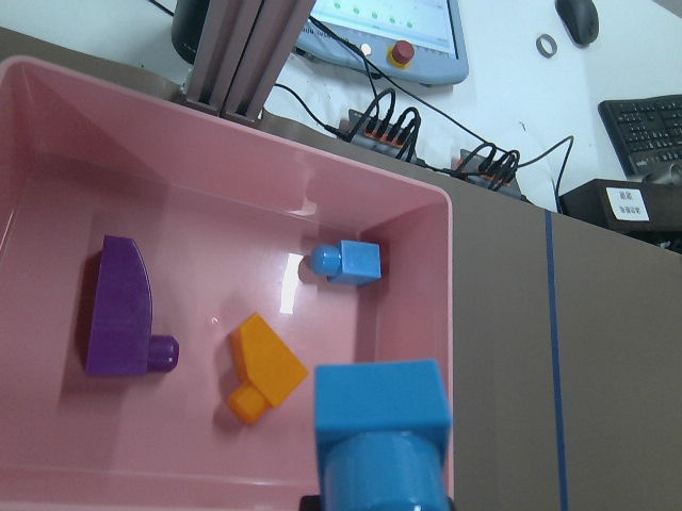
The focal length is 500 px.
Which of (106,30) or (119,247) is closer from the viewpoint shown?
(119,247)

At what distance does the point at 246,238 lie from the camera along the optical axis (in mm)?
430

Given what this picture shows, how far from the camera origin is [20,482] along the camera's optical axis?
28.3 centimetres

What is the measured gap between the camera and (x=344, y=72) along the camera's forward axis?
674 mm

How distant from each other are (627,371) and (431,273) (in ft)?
1.13

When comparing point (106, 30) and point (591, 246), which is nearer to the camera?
point (106, 30)

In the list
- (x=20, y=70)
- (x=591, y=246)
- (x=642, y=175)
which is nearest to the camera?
(x=20, y=70)

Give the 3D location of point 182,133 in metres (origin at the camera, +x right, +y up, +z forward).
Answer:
(-0.112, 0.088, 0.351)

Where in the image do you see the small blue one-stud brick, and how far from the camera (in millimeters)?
(346,262), 429 millimeters

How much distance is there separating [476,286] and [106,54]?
0.47 m

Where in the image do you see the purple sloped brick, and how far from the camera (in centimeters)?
[119, 310], 34.1 centimeters

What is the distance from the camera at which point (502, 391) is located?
50.1cm

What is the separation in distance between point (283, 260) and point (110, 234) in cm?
14.1

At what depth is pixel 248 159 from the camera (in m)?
0.38

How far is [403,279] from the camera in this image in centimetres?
44.3

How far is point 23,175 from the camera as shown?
0.36m

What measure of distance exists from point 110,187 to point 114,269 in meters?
0.08

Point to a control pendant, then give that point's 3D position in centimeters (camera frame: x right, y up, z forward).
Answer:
(394, 32), at (7.5, 31.7, 69.4)

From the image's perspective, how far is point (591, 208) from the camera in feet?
2.42

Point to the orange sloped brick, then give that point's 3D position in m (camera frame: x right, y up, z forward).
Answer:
[266,362], at (-0.056, -0.079, 0.375)

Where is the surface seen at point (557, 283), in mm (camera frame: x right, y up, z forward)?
(253, -30, 580)

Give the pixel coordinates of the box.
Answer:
(405, 212)

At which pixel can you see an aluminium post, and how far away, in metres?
[240, 53], 0.364 metres
